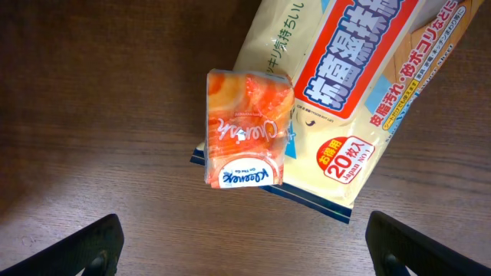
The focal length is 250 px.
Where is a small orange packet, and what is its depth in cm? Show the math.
Location: (249, 96)
Opposite edges: (247, 186), (251, 72)
Size in pixels = sqrt((251 - 247)^2 + (186 - 72)^2) = 114 px
Actual size ≈ 7.2 cm
Distance from the camera = focal length * actual size / size in pixels = 250 * 7.2 / 114 = 15.8 cm
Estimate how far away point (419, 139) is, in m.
0.20
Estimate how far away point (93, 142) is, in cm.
21.2
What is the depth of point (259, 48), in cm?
16.4
